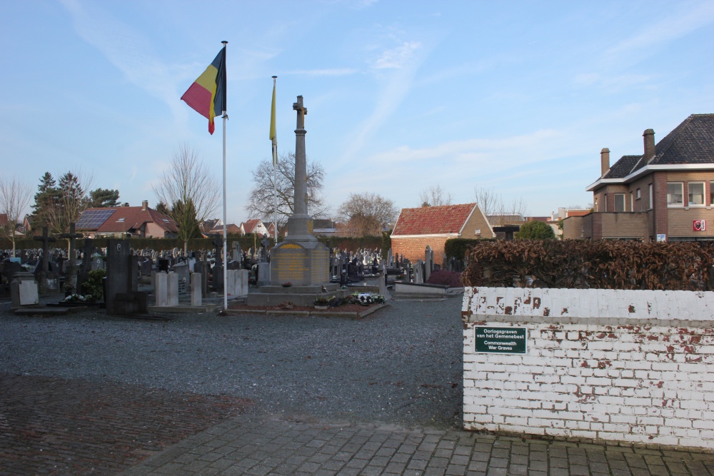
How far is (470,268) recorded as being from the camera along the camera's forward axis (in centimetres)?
523

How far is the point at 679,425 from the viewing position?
4.18 m

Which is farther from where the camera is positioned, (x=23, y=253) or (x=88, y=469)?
(x=23, y=253)

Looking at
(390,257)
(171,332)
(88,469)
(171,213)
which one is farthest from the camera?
(171,213)

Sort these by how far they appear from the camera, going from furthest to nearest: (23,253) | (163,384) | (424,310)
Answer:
1. (23,253)
2. (424,310)
3. (163,384)

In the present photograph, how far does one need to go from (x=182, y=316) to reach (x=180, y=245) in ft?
124

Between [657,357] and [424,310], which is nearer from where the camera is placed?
[657,357]

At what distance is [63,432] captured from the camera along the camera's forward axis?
4793 millimetres

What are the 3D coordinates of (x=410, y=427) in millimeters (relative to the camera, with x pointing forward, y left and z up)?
(4887, -483, -1716)

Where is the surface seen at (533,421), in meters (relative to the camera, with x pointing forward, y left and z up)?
(4.46, -1.46, -1.52)

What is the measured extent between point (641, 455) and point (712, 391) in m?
0.75

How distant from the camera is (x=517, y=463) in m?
3.98

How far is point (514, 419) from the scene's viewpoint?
4.51 meters

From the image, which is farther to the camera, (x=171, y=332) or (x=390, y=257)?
(x=390, y=257)

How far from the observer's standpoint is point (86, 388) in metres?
6.33

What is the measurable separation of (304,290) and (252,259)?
61.5ft

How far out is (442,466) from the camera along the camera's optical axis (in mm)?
3961

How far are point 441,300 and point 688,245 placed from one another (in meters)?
11.8

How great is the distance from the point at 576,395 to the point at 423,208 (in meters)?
40.2

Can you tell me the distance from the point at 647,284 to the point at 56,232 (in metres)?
47.0

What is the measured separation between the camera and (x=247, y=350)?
8.66 meters

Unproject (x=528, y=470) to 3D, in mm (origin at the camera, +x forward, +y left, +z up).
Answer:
(3852, -1228, -1664)

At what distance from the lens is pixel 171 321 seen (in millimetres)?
11992
